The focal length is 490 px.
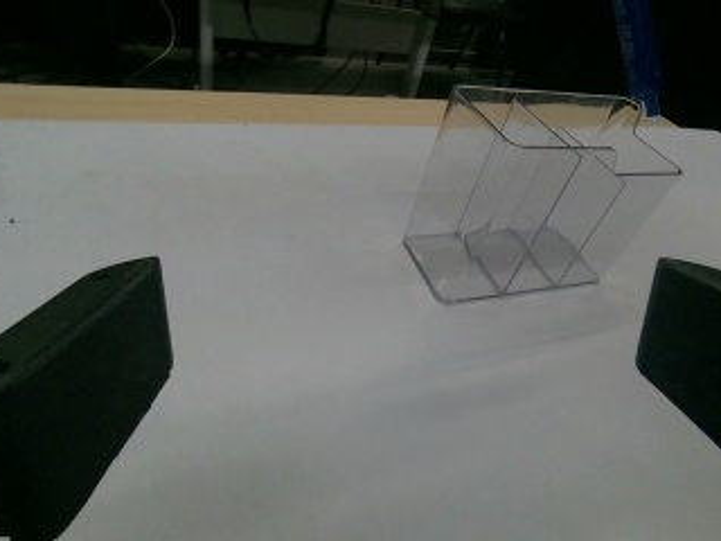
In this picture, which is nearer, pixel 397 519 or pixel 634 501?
pixel 397 519

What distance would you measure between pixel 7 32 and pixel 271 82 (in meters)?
0.800

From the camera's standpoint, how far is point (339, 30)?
59.15 inches

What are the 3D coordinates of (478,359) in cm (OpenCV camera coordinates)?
(6.1, 4.6, 24.9)

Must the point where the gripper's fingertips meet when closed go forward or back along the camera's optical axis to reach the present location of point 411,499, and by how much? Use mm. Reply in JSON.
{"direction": "forward", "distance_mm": 78}

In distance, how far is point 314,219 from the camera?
30.6cm

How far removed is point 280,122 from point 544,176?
0.264 m

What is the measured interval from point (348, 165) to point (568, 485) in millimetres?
250

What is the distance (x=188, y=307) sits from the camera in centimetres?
23.7

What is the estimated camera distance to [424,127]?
1.426 ft

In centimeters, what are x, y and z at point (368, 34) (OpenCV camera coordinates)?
(2.5, -74.1, 153.4)

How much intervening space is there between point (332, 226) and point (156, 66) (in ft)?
5.612

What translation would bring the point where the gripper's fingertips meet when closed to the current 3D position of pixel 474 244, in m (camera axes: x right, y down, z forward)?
(0.045, -0.015, 0.136)

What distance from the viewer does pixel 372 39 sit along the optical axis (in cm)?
155.0

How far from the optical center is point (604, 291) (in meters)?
0.311

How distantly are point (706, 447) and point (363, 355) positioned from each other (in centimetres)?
17.5

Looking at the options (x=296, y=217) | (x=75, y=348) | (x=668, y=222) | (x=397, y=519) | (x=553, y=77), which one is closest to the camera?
(x=75, y=348)

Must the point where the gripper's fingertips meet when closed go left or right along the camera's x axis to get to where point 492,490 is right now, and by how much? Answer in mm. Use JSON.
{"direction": "right", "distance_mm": 42}

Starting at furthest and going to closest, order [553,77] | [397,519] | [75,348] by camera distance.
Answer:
[553,77] → [397,519] → [75,348]

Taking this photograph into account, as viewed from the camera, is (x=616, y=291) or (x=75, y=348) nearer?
(x=75, y=348)

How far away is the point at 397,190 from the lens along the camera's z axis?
0.349m

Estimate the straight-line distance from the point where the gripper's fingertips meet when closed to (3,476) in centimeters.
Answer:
7.9

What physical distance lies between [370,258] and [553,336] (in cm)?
11.3

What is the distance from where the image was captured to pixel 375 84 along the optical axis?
1955 mm

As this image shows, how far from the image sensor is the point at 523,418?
22.8cm

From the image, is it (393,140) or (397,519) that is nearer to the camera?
(397,519)

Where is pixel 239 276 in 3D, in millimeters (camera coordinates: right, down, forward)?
(-63, 3, 258)
